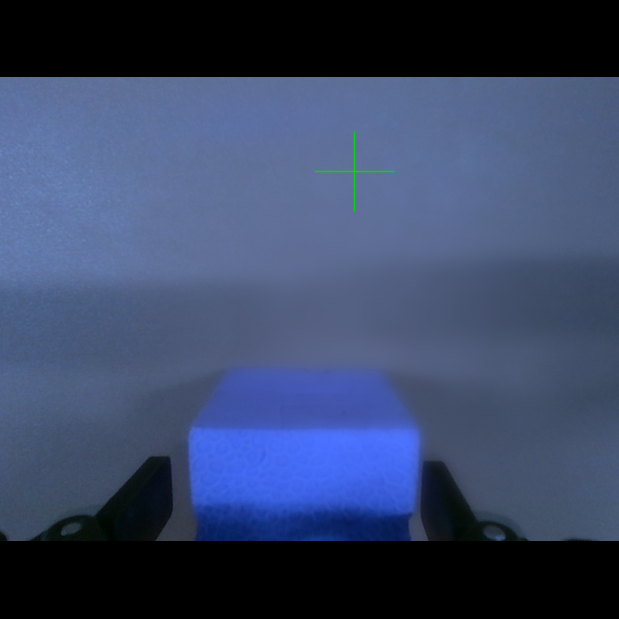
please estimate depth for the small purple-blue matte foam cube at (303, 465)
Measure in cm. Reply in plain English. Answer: 10.6 cm from the camera.
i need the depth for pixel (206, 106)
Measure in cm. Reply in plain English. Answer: 14.8 cm.
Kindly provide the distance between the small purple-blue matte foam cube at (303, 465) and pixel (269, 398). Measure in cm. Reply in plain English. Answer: Best guess: 2.7 cm.
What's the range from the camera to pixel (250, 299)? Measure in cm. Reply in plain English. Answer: That's 15.8 cm.
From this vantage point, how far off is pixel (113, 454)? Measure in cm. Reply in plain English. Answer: It's 16.4 cm away.
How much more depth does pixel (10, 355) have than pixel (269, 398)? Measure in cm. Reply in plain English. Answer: 3.0 cm, approximately.
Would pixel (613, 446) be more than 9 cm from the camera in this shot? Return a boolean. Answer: True
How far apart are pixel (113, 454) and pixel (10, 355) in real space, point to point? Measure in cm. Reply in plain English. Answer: Somewhere around 5.2 cm.
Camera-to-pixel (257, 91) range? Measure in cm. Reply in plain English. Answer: It's roughly 14.8 cm from the lens.
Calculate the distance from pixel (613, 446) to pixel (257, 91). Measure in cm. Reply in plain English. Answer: 19.7 cm or so.
